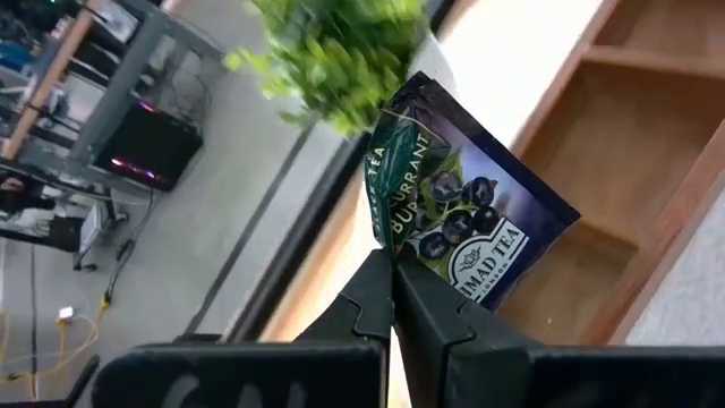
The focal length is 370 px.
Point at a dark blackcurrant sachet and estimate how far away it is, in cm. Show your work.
Position in the image: (465, 205)
Endpoints: (374, 132), (524, 271)
Span in the image = √((524 − 374)² + (271 − 132)²) = 205 px
Physical span ≈ 6.1 cm
Distance from the camera = focal length × physical span ÷ span in the image = 370 × 6.1 ÷ 205 = 11.0 cm
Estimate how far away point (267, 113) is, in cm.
215.4
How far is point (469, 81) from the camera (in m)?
0.278
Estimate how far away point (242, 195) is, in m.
2.028
